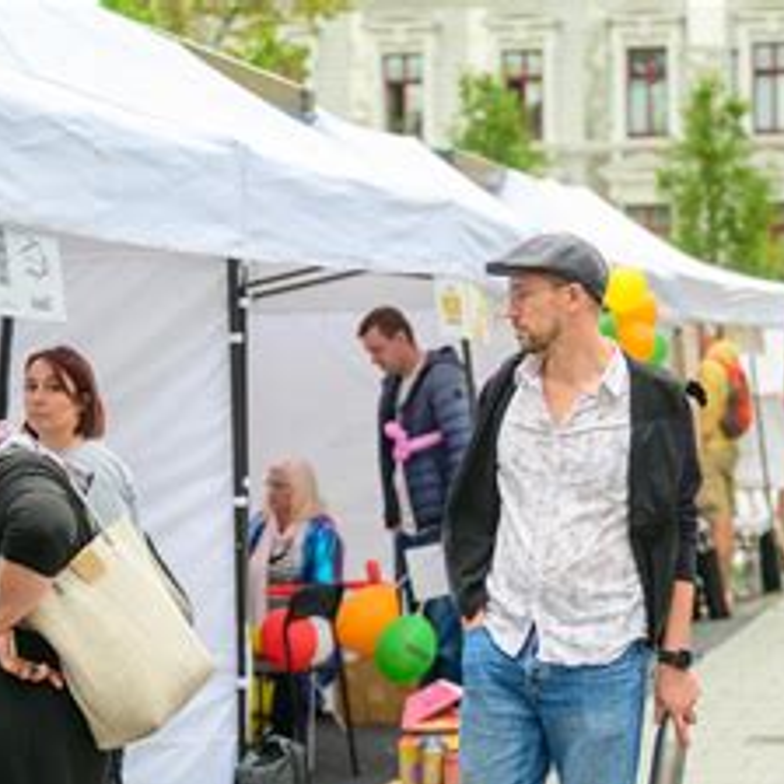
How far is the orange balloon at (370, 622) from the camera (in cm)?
1303.1
